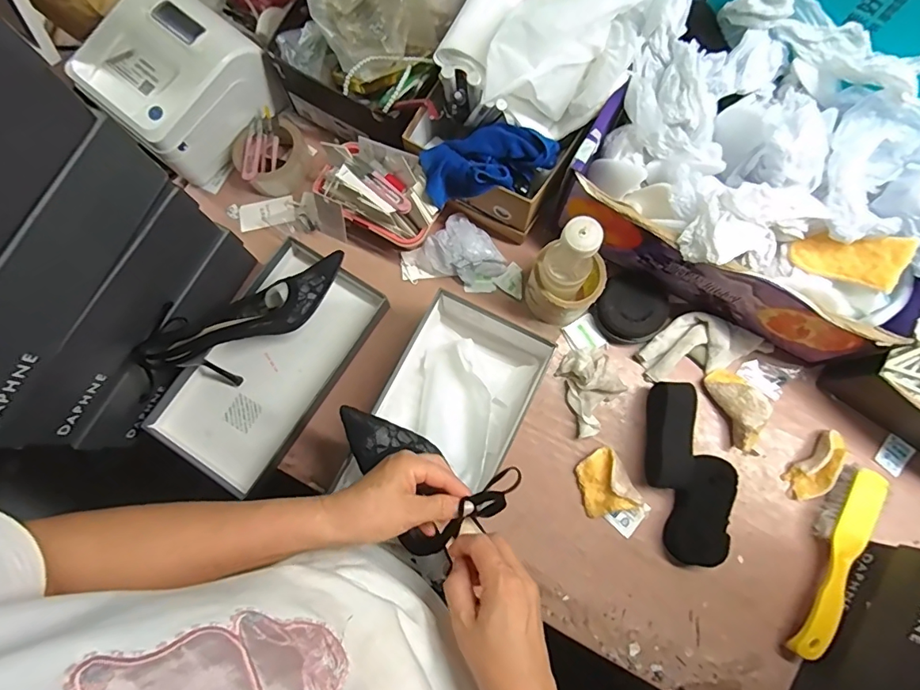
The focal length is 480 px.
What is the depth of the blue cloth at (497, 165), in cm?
57.5
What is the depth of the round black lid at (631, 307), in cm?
62.0
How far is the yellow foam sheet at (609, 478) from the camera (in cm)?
58.3
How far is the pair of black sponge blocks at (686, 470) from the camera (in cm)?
56.6
